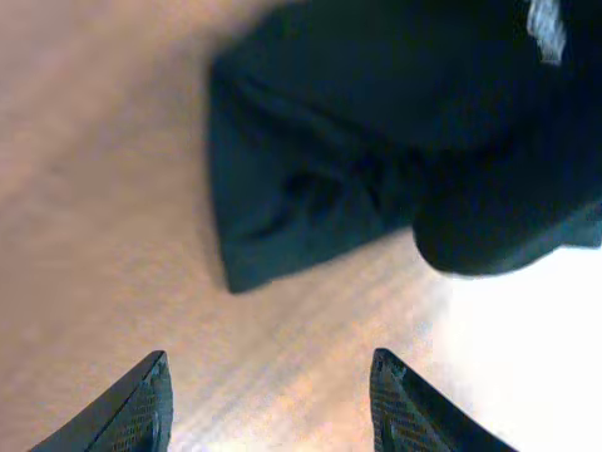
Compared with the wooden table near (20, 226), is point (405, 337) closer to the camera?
no
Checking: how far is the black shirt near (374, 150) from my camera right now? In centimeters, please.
35.5 cm
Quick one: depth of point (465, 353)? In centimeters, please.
37.8 cm
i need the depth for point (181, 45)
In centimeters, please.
32.9 cm
